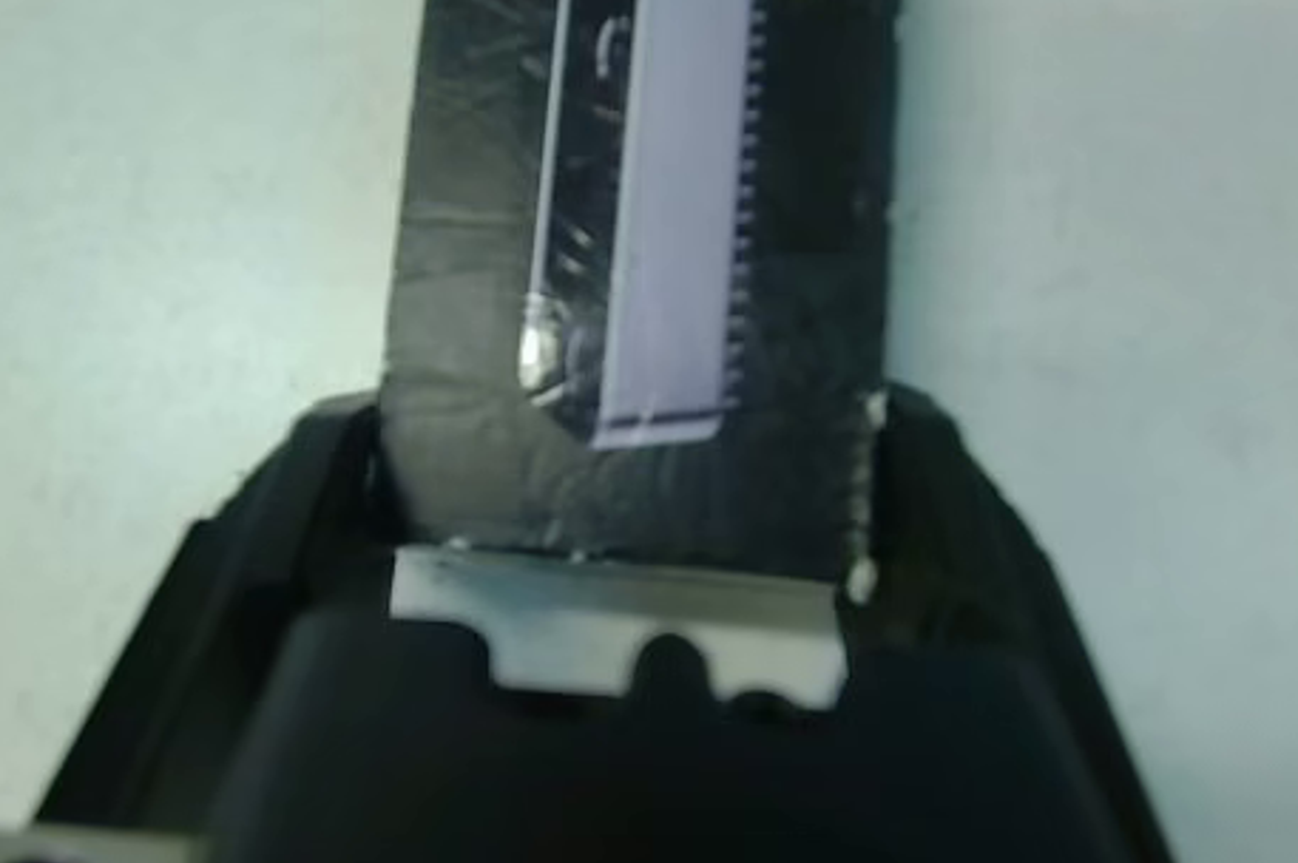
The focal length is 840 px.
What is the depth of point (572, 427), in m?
0.093
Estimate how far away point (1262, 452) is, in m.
0.109
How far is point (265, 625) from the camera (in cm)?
7.3
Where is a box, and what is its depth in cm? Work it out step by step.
Location: (637, 310)
Edges: (411, 145), (889, 190)
Apparent size = √((889 - 411)² + (190 - 145)²) = 480 px
True size ≈ 5.5 cm
Distance = focal length × true size / apparent size = 840 × 5.5 / 480 = 9.6 cm
